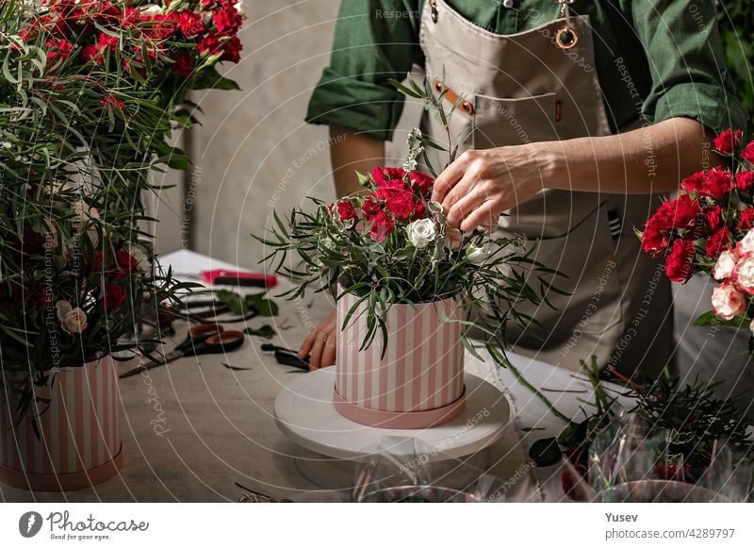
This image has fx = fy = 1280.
How long is the white round cake stand @ (362, 441) in actual size? I need it in feet. A rough figure will do. Digits only.
=> 1
Quick one: is the flower arrangement in box @ (403, 293) under 1.7 feet wide?
=> Yes.
Find the distance between the scissors @ (196, 346) and the camera. I need it in feet. A rough figure will do. Digits only.
=> 6
